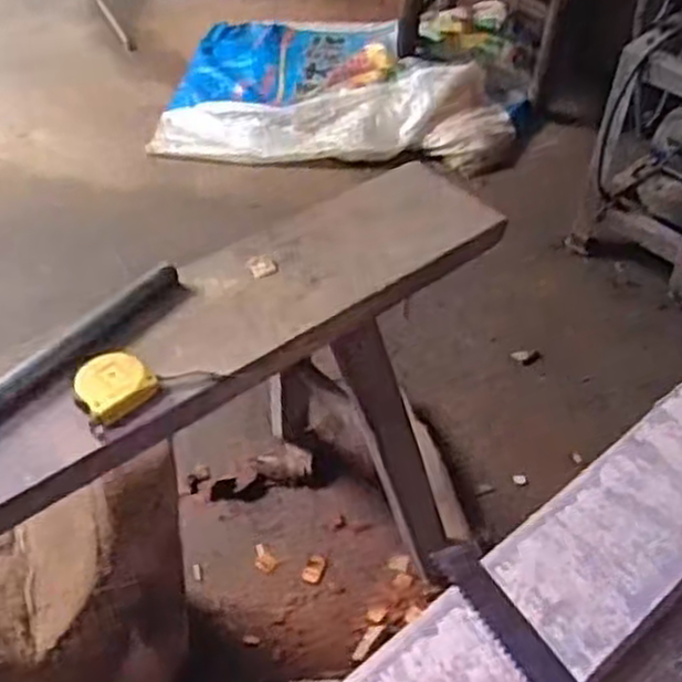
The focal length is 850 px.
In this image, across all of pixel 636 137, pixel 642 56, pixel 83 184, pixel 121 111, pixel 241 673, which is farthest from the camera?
pixel 121 111

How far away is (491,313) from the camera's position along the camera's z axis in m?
1.512

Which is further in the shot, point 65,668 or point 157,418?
point 65,668

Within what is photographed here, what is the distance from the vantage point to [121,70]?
213.1 cm

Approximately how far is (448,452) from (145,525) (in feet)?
1.879

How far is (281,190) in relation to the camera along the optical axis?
174.4 centimetres

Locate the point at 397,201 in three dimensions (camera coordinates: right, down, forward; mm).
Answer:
(64, -152, 953)

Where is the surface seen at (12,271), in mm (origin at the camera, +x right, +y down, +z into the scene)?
(-632, -131, 1720)

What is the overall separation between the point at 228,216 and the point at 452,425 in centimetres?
65.5

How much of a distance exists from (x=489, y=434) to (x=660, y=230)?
0.500m

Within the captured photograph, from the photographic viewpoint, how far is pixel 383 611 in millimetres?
1096

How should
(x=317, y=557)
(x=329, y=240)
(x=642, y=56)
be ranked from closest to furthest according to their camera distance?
(x=329, y=240)
(x=317, y=557)
(x=642, y=56)

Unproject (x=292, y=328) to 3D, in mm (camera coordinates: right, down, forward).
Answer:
(-43, -10, 789)

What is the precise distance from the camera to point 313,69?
2057 millimetres

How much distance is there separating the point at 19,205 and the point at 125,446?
1255mm

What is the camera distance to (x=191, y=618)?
1.074 metres

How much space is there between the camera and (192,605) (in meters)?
1.084

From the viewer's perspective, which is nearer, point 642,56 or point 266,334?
point 266,334

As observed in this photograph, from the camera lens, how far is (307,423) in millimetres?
1305

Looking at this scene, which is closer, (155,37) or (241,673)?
(241,673)

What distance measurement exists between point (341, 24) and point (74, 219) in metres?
0.906

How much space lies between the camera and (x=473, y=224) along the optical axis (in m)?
0.916

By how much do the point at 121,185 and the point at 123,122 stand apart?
25.1 cm
